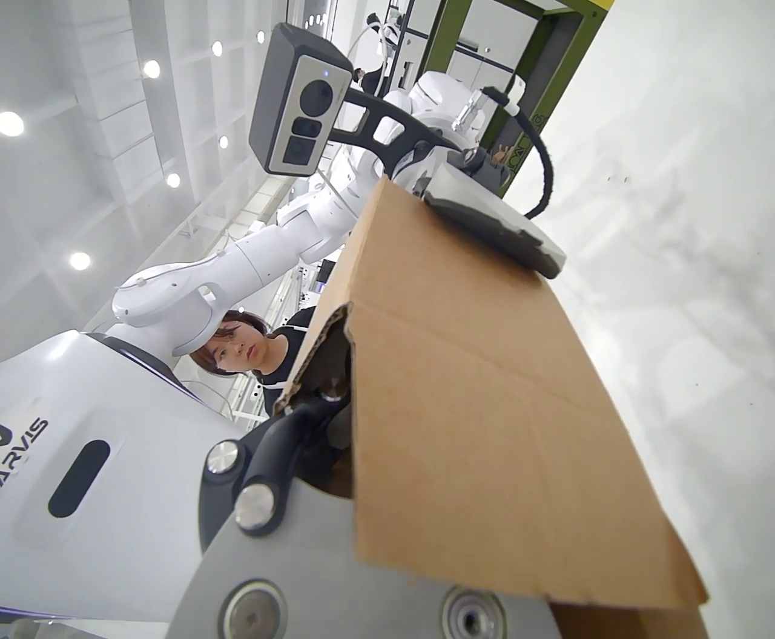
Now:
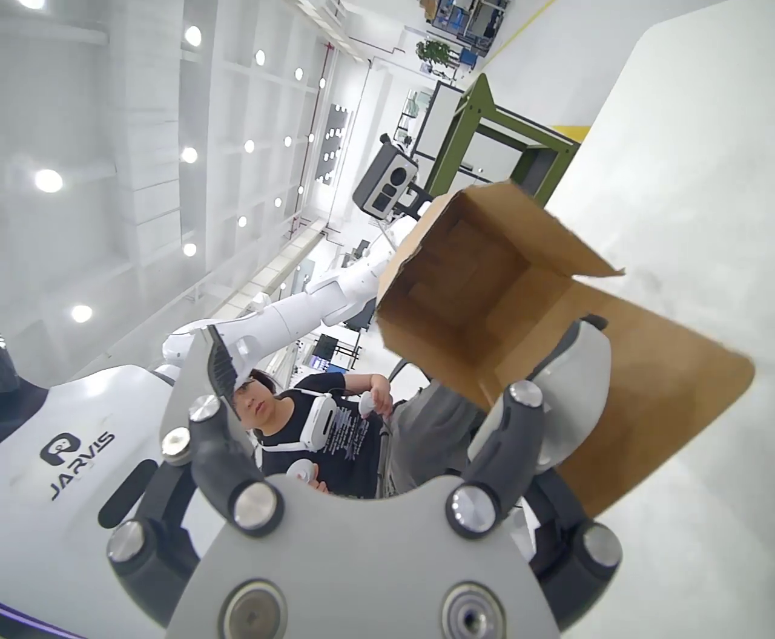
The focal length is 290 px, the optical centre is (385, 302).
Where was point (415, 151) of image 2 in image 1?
[406, 30]
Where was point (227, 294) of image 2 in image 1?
[222, 225]
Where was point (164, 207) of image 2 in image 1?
[136, 135]
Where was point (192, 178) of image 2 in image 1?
[160, 97]
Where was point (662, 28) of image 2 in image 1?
out of view
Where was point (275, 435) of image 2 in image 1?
[273, 374]
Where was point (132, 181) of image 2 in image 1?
[95, 109]
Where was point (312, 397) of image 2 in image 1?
[303, 333]
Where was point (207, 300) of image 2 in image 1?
[203, 233]
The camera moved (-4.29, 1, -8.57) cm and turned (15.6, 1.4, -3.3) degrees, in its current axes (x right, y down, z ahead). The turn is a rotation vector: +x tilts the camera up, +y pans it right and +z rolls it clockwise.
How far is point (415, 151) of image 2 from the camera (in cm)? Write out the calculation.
Same point in image 1: (406, 30)
Lens distortion: too large to triangulate
Depth by eye ≈ 128.9 cm
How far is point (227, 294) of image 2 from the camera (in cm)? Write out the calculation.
Same point in image 1: (222, 225)
Lens distortion: small
Without the rotation = (222, 225) rotated by (-15.6, -1.4, 3.3) degrees = (221, 296)
Shift in x = 221 - 227 = -6 px, too small to triangulate
Depth by eye ≈ 512.9 cm
